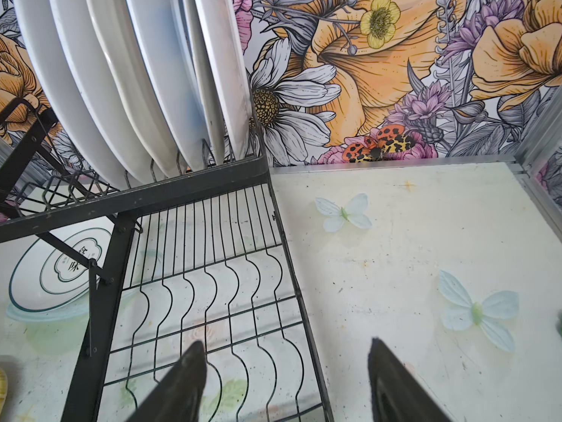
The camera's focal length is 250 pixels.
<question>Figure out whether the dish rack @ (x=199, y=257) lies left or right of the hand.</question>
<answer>Left.</answer>
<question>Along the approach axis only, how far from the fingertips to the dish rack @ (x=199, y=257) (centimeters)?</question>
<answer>30.2cm.</answer>
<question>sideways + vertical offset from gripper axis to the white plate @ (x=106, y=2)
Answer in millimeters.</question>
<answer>111mm left, 125mm up.</answer>
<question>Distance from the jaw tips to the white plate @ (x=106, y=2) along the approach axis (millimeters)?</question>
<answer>138mm.</answer>
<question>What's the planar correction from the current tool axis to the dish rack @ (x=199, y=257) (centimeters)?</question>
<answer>14.8cm left, 18.4cm down.</answer>
